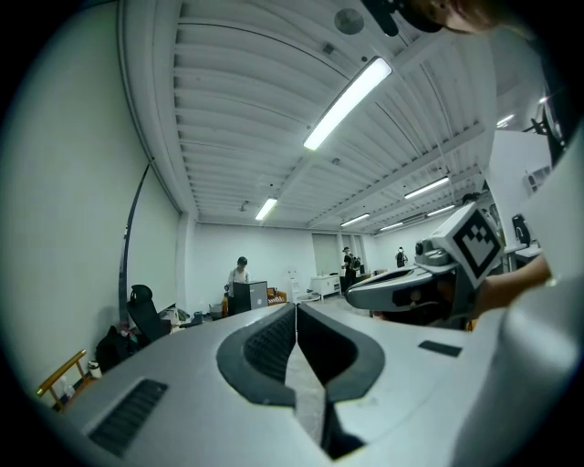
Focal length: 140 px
Which of point (317, 247) and point (265, 233) is at the front, depth-wise? point (265, 233)
Does point (350, 160) lie farther from the camera than point (300, 239)? no
depth of point (182, 228)
Round it. 9 feet
Does point (272, 282) fall at a range of less than 6 feet from the camera? no
Distance of point (309, 239) from the lens? Round it. 18 feet
